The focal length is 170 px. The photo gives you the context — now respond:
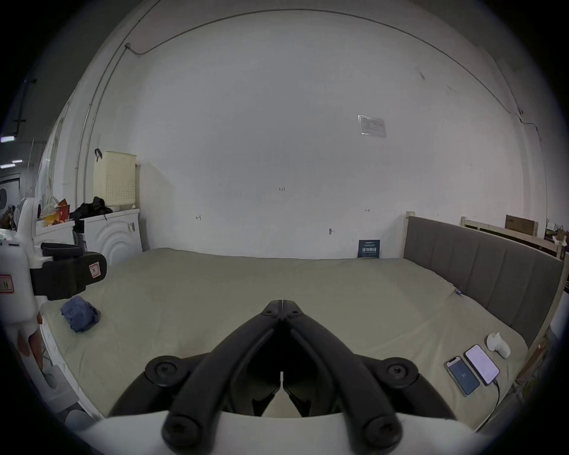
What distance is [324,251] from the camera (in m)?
1.148

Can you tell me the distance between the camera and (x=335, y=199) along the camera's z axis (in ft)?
3.573

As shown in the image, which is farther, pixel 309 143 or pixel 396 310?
pixel 309 143

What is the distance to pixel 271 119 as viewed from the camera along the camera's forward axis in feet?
3.349

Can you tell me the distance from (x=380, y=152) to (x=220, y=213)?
4.083ft

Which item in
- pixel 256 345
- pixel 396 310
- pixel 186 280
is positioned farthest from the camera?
pixel 186 280

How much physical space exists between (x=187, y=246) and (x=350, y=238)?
1.250 m

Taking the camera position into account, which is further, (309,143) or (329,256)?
(329,256)

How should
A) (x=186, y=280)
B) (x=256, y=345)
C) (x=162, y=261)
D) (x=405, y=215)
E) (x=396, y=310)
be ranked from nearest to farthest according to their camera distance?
(x=256, y=345)
(x=396, y=310)
(x=186, y=280)
(x=162, y=261)
(x=405, y=215)

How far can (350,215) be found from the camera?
1.099m

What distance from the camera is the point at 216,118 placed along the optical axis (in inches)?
40.72

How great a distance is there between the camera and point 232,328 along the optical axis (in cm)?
44.4

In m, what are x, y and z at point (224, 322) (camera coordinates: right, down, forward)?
(-0.196, 0.307, 0.471)

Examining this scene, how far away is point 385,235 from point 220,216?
1217mm

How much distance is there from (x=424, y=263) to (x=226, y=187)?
1383mm

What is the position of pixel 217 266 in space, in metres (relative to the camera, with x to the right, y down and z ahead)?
(-0.397, 0.231, 0.935)

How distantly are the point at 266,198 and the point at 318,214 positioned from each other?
1.197ft

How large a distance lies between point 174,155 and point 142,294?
108.2cm

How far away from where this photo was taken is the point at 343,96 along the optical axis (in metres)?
0.951

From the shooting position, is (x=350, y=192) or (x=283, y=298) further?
(x=350, y=192)

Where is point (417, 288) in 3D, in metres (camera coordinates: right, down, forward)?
(0.607, 0.276, 0.584)

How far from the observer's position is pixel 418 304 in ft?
1.553

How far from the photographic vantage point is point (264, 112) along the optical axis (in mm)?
1013
